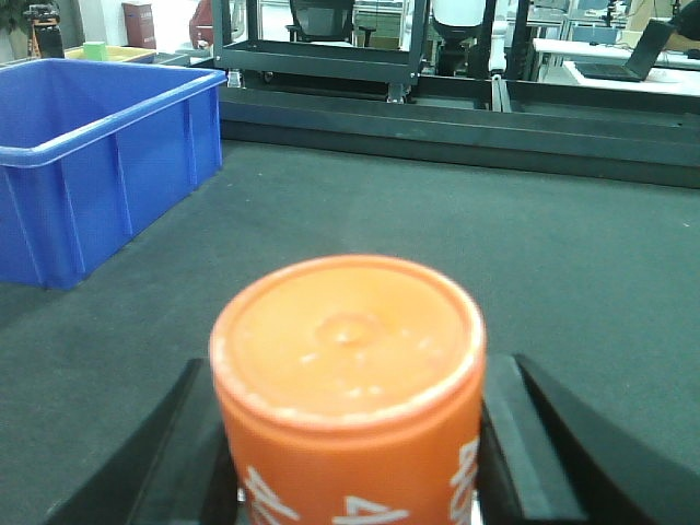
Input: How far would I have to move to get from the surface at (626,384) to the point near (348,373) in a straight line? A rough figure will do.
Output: 53 centimeters.
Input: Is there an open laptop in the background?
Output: Yes, an open laptop sits on a white table in the background.
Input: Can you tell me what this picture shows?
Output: A round orange object with white lettering is close to the camera between dark gripper fingers, above a dark surface with a plastic bin on the left and a workspace behind.
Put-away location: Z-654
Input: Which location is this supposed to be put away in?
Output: Z-654
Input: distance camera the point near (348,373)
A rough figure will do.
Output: 8 centimeters.
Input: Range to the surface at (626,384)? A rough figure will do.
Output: 52 centimeters.
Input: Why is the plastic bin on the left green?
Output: It's actually blue.
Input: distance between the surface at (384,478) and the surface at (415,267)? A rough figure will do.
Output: 4 centimeters.
